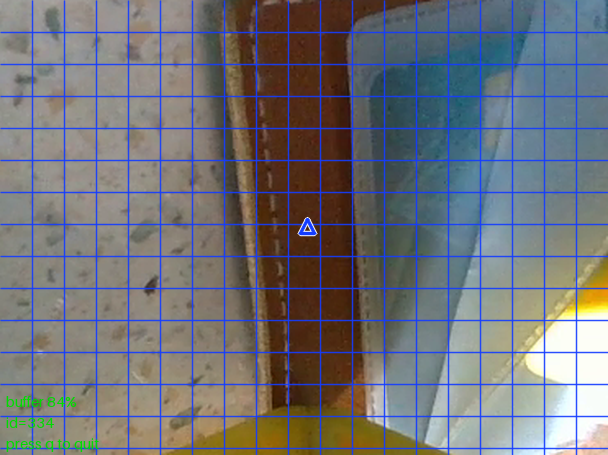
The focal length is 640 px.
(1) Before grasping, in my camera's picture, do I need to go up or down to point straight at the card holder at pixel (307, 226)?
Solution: up
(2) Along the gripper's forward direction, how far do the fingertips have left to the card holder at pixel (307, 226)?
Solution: 0.7 centimetres
